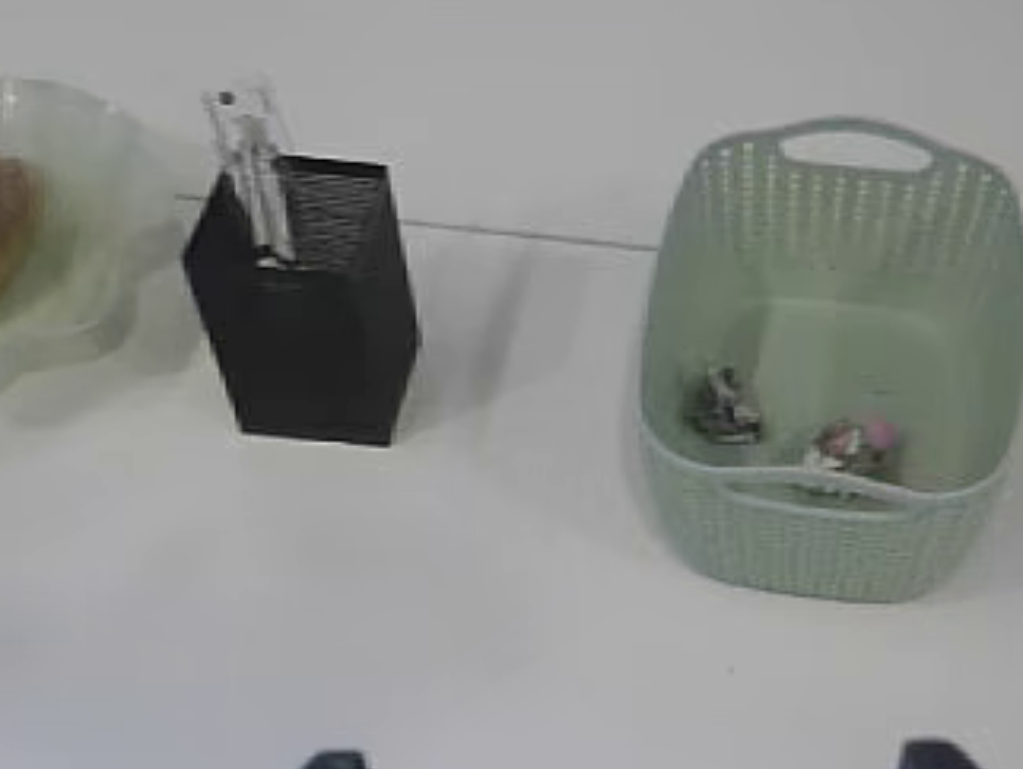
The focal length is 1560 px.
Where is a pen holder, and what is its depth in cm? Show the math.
Location: (319, 341)
Endpoints: (206, 326), (408, 285)
Span in pixels = √((408 - 206)² + (326 - 285)²) = 206 px
Actual span ≈ 9.1 cm
Distance = focal length · actual span / span in pixels = 1560 · 9.1 / 206 = 68.9 cm
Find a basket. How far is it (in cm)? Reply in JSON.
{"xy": [862, 293], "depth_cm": 75.8}
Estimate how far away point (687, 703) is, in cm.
62.5
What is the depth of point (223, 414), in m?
0.733
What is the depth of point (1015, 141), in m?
0.843
